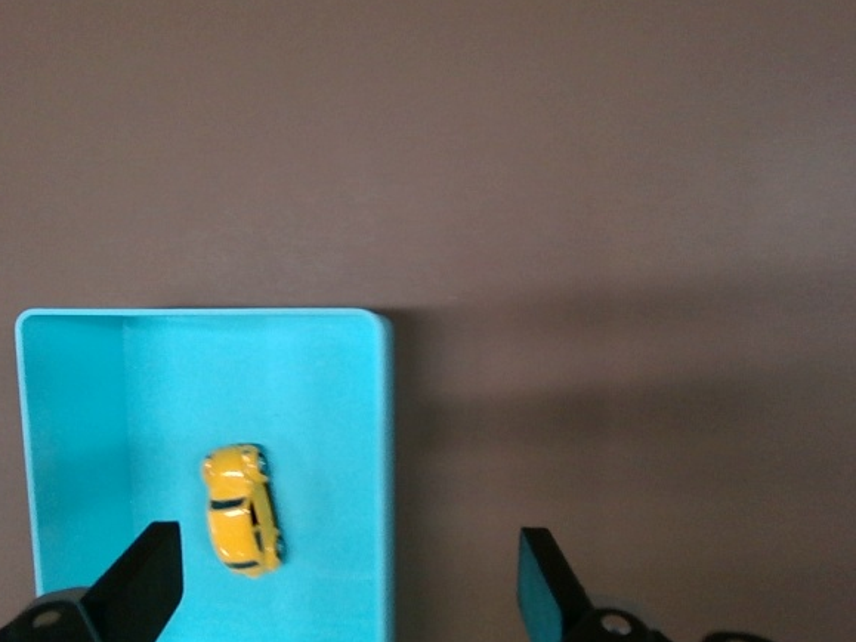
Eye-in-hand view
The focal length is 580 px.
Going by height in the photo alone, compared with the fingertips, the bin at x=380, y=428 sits higher.
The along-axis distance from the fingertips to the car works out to 261 millimeters.
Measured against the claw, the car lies left.
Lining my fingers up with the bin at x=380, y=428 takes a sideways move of 6 millimeters right.
